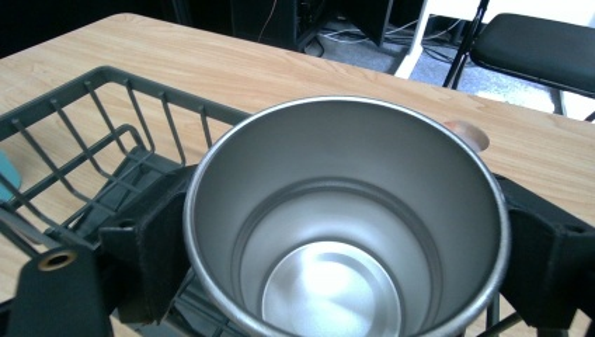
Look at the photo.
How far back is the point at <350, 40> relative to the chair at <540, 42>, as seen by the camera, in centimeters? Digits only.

102.9

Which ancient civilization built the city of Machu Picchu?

The Inca built Machu Picchu in the 15th century.

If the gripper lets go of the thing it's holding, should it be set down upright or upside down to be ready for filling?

Upright

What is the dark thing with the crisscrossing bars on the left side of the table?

A wire dish rack or basket

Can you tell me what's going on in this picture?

A black gripper is holding an empty metal cup over a wooden table with a dark wire rack on it, and a black chair stands in the background.

